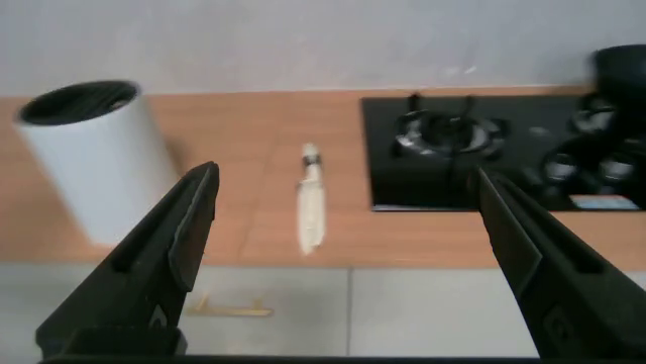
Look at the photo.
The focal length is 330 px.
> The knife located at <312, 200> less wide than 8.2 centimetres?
yes
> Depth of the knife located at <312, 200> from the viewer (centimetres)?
Depth: 53.3 centimetres.
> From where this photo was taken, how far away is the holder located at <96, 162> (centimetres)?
Maybe 40.3 centimetres.
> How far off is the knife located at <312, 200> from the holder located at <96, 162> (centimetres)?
roughly 29.8 centimetres
